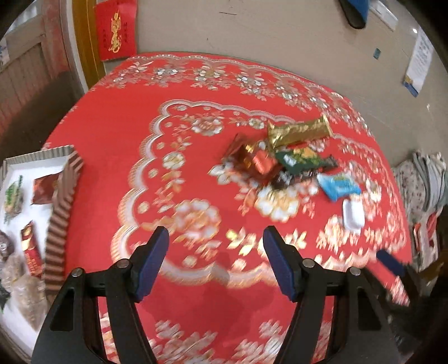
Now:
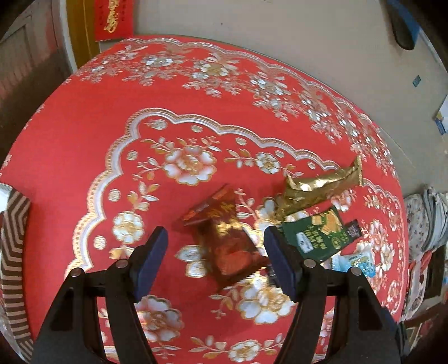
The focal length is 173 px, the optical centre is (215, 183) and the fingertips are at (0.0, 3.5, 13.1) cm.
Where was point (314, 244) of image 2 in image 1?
[297, 161]
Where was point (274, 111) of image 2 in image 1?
[256, 95]
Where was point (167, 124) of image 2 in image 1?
[186, 107]
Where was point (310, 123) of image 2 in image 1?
[284, 101]
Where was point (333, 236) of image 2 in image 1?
[311, 158]
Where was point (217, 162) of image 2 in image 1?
[224, 123]
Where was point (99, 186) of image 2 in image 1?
[148, 142]
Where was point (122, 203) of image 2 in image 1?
[167, 148]
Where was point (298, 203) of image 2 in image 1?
[280, 140]
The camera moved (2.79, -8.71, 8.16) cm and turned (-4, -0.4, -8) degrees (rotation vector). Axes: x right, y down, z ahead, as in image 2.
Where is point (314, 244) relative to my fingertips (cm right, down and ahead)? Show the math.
In image 1: (297, 161)
Lens distortion: too large to triangulate
Depth ≈ 13.6 cm
Right of the camera ≈ 9.3 cm
Down from the camera ≈ 5.7 cm
Offset = (right, down, depth) - fingertips = (9.3, 5.7, 13.6) - (0.0, 3.5, 13.1) = (9.3, 2.2, 0.5) cm
Between the fingers? no
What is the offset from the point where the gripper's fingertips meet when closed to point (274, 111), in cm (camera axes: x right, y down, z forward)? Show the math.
In image 1: (256, 95)
Lens distortion: too large to triangulate
Depth ≈ 23.0 cm
Right of the camera ≈ 8.8 cm
Down from the camera ≈ -10.8 cm
Offset = (right, down, depth) - fingertips = (8.8, -10.8, 23.0) - (0.0, 3.5, 13.1) = (8.8, -14.3, 9.9) cm
Between the fingers? no
